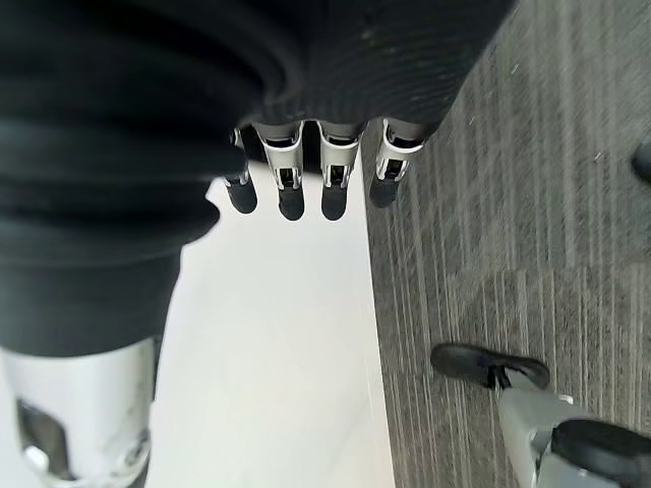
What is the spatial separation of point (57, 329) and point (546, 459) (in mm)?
440

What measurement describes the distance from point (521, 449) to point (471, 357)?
0.951ft

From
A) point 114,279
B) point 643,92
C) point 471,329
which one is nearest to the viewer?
point 114,279

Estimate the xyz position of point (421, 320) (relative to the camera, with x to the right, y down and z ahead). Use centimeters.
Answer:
(24.2, 12.6, 69.4)

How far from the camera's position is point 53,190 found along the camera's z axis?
0.046 m

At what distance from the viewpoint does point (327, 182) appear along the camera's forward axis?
0.158m

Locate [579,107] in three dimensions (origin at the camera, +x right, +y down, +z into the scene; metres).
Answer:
(0.427, -0.247, 0.505)

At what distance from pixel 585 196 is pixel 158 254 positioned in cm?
67.8

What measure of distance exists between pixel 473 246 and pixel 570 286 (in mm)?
166

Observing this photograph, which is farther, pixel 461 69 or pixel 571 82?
pixel 571 82

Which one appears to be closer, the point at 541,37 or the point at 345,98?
the point at 345,98

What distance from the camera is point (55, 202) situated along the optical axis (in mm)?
46

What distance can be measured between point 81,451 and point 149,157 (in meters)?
0.062

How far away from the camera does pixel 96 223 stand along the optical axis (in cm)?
4.9

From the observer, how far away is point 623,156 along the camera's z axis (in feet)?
1.618

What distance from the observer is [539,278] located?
1.897ft

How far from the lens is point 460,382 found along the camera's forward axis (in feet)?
2.254

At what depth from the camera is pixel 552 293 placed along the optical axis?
575 millimetres

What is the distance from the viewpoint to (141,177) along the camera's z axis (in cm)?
4.9

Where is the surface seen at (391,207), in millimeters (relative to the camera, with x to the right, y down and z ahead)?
(170, -114, 669)

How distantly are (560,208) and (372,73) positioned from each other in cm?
63.6

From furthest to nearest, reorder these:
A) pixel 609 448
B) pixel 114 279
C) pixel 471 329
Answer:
pixel 471 329, pixel 609 448, pixel 114 279
